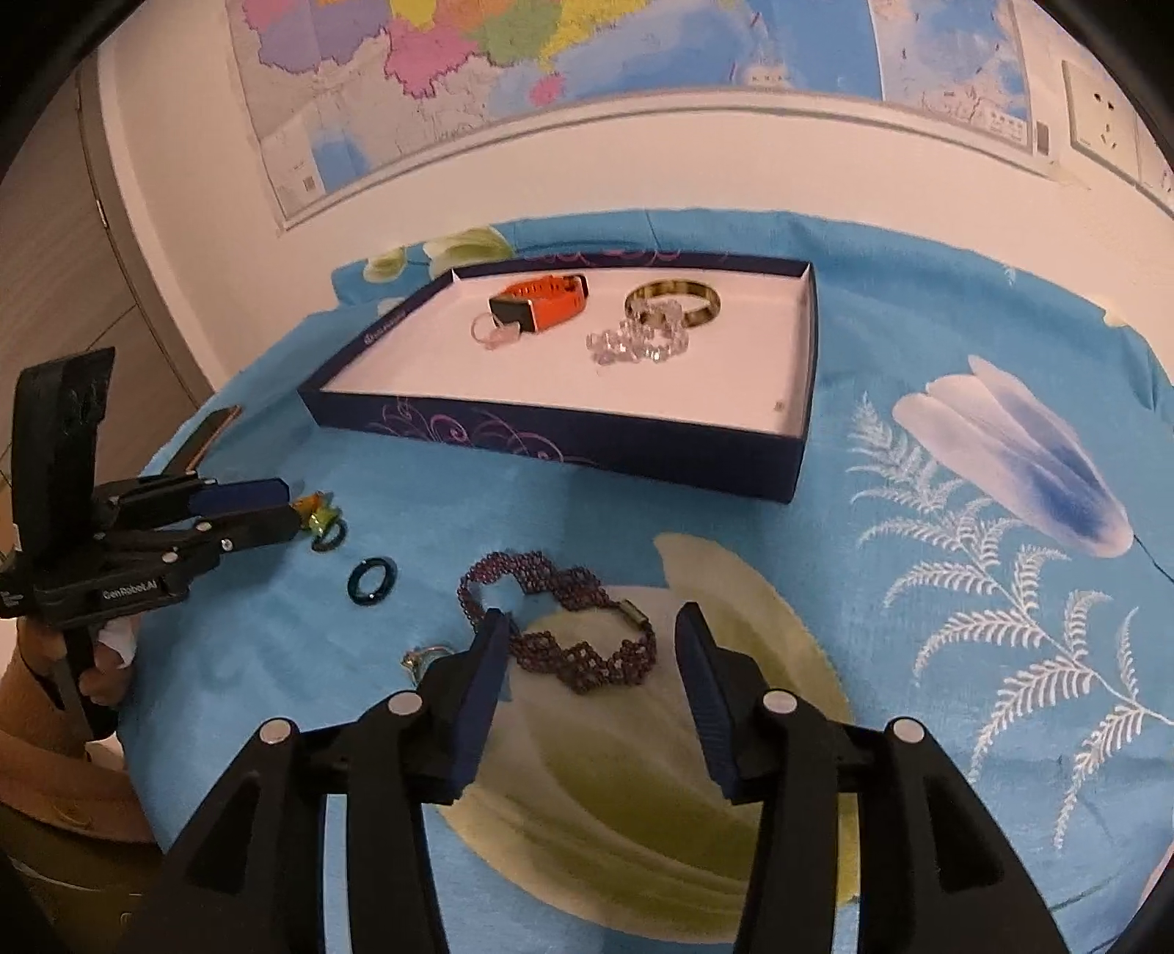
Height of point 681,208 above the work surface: 4.1 centimeters
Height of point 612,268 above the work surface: 1.7 centimeters
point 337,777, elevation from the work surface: 6.1 centimeters
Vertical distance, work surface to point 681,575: 0.0 centimeters
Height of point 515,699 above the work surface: 0.0 centimeters
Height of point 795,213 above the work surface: 4.3 centimeters
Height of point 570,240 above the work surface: 2.0 centimeters
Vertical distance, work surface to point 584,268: 1.8 centimeters
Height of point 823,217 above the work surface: 4.2 centimeters
